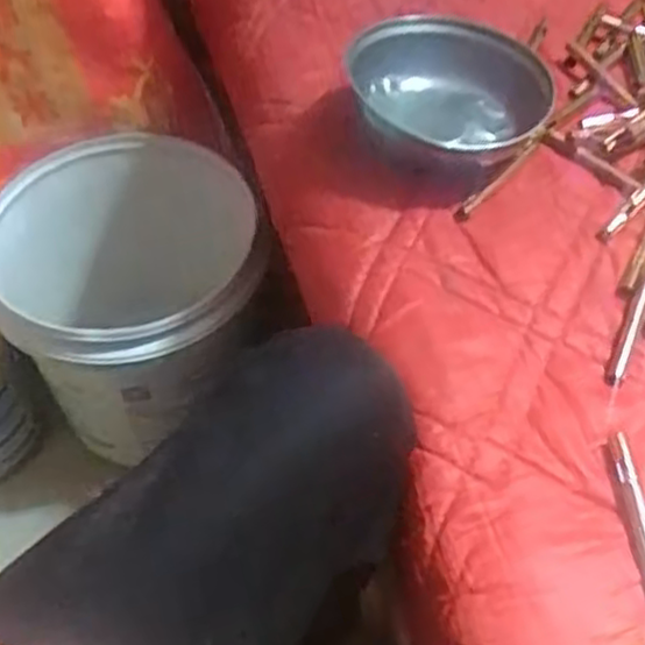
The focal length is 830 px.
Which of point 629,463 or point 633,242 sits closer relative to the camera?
point 629,463

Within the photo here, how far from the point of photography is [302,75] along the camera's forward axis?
647mm

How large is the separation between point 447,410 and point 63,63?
61.6 cm

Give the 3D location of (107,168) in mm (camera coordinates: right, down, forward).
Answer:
(-240, -172, 930)

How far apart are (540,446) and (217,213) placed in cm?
56.8

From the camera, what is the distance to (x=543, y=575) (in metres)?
0.398

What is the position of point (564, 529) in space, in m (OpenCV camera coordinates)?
(0.121, 0.103, 0.414)

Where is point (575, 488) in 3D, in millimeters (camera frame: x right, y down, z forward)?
(132, 87, 433)

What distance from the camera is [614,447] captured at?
0.445m

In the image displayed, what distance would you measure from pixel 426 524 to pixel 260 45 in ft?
1.558

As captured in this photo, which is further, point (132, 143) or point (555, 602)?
point (132, 143)

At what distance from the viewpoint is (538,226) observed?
1.802ft

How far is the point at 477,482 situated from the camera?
0.433 metres

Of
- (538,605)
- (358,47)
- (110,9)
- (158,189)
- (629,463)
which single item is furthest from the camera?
(158,189)

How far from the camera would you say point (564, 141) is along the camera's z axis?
1.938ft

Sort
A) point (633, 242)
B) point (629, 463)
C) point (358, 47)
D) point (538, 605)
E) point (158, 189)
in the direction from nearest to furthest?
point (538, 605) → point (629, 463) → point (633, 242) → point (358, 47) → point (158, 189)

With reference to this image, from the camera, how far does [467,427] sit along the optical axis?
45.0cm

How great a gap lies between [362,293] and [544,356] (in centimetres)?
11.6

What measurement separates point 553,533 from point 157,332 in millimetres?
440

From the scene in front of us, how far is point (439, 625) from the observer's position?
401 millimetres

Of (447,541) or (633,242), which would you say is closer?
(447,541)

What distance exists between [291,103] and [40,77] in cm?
36.4

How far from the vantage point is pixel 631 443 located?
450 millimetres
